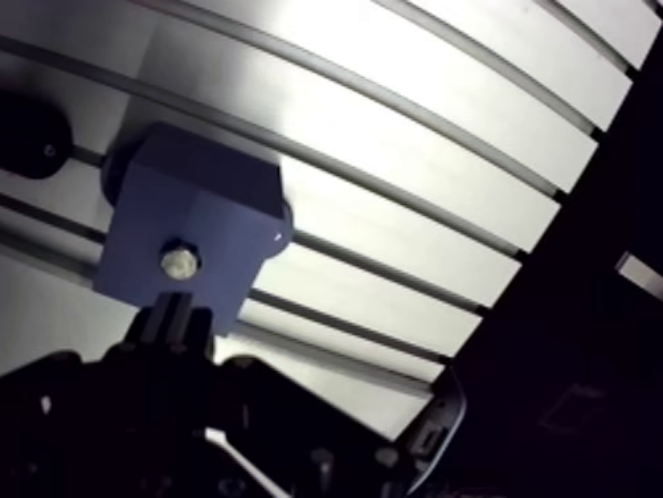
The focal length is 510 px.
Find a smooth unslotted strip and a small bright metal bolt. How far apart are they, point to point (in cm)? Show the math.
Smooth unslotted strip: at (510, 24), depth ≈ 24.3 cm
Small bright metal bolt: at (179, 261), depth ≈ 23.6 cm
Difference across the image ≈ 22.5 cm
Depth difference = 24.3 - 23.6 = 0.7 cm
Distance = sqrt(difference across the image^2 + depth difference^2) = sqrt(22.5^2 + 0.7^2) = 22.5 cm
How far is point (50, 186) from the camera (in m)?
0.294
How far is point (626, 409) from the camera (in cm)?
180.9
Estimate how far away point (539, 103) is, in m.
0.266
